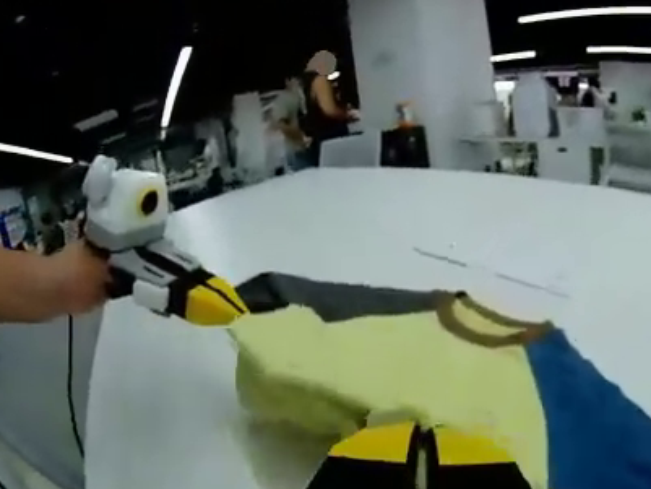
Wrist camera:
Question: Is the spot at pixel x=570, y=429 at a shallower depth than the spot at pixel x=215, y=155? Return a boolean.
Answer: true

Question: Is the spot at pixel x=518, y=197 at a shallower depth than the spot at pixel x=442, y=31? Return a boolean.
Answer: true

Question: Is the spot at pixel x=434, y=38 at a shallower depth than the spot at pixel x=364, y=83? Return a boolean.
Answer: true

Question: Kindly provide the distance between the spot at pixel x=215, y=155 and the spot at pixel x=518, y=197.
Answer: 18.3 feet

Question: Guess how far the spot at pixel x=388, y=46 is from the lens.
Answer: 9.2 feet

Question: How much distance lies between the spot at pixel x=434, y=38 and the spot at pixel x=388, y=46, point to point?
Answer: 1.5 feet

